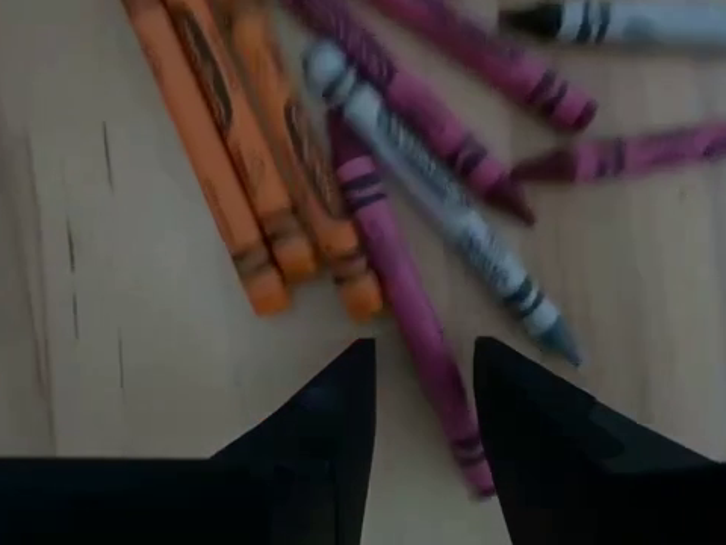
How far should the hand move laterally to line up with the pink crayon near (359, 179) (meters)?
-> 0.014 m to the left
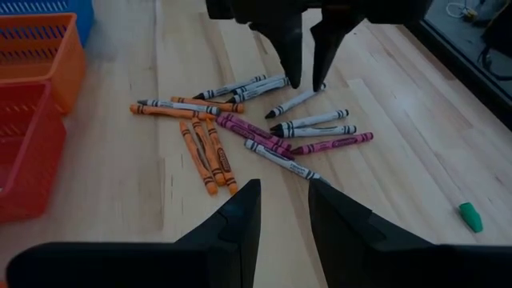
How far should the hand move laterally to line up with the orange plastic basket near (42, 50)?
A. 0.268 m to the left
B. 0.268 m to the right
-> A. 0.268 m to the left
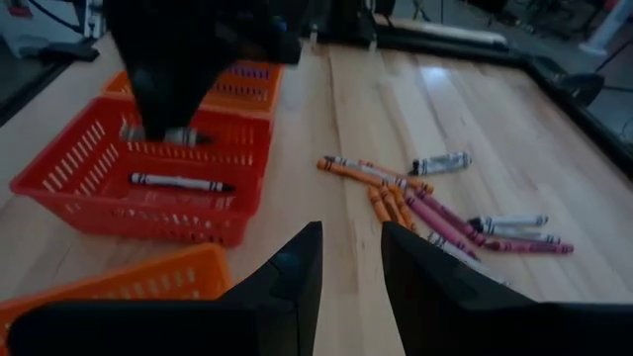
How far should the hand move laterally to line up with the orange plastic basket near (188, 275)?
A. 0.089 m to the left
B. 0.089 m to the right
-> A. 0.089 m to the left
